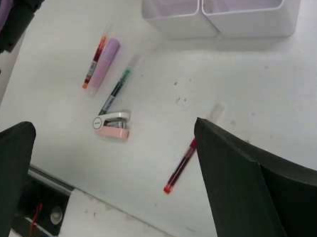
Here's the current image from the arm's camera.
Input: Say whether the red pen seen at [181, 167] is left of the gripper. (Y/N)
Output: N.
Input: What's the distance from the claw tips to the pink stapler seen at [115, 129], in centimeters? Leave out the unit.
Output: 30.4
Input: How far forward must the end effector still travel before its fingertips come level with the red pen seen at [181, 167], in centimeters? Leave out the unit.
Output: 8.3
